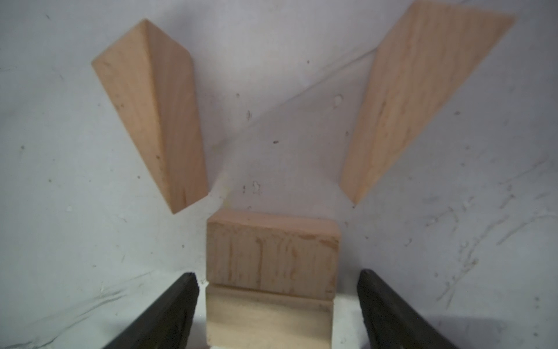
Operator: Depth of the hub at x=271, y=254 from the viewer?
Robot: About 8.7 cm.
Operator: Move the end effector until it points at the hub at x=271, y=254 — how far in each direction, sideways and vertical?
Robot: 0.2 cm to the left, 1.8 cm up.
